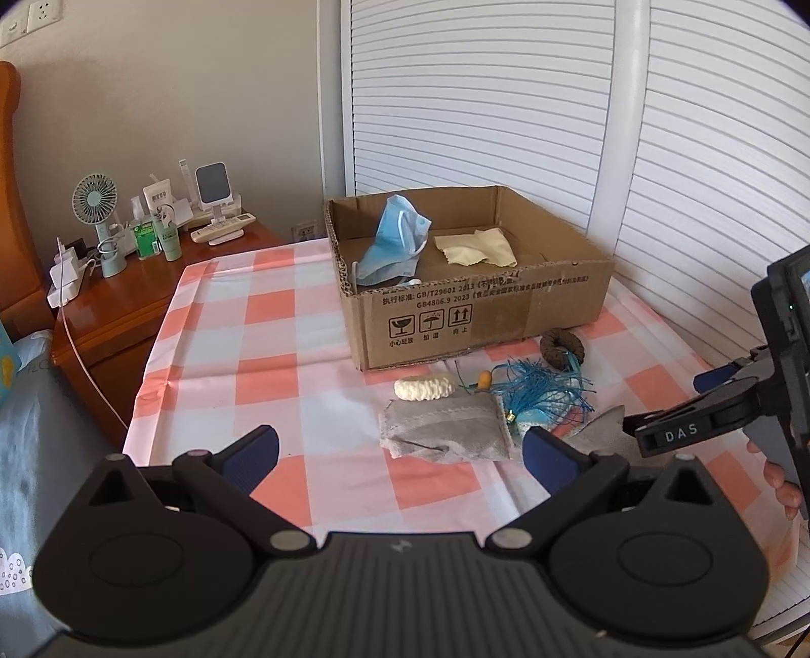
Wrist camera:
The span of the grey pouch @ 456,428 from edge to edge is 4.6 centimetres.
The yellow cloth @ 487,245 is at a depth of 45.7 centimetres.
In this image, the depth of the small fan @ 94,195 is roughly 51.2 centimetres.
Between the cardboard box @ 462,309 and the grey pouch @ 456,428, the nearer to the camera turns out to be the grey pouch.
